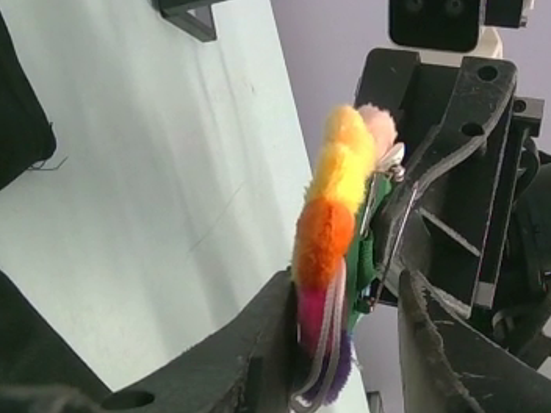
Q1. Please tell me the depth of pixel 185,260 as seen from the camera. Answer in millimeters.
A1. 334 millimeters

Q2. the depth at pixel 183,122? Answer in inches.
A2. 14.6 inches

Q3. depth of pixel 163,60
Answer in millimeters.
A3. 357 millimeters

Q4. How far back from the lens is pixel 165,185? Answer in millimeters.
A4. 329 millimeters

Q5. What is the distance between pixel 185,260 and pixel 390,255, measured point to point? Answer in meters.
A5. 0.192 meters

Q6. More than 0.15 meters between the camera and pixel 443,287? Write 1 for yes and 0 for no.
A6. 1

